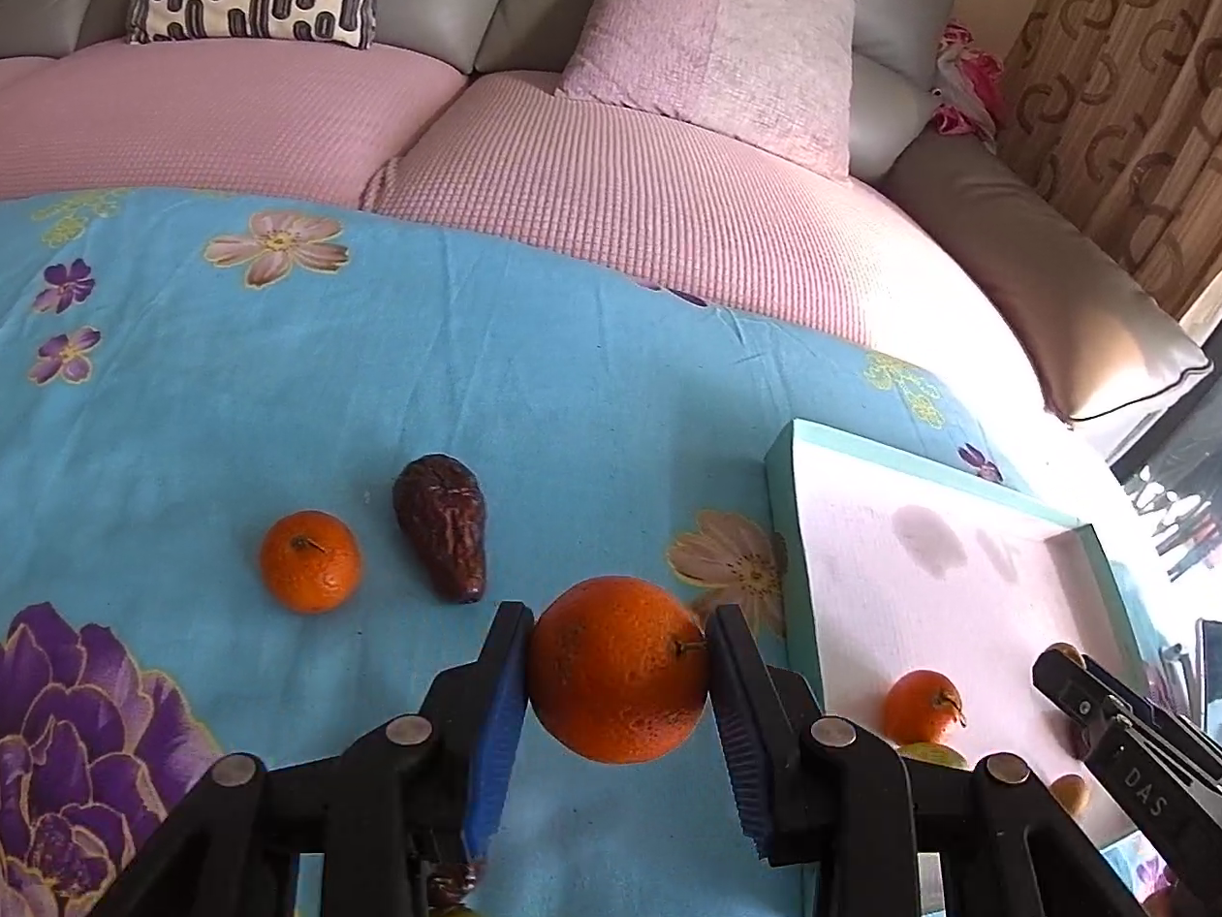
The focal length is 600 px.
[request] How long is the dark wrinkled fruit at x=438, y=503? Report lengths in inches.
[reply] 2.0 in
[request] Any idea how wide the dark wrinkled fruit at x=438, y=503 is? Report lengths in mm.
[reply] 31 mm
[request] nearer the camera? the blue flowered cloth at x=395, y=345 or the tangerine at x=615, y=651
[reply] the tangerine
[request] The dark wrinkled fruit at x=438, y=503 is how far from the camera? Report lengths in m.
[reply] 0.203 m
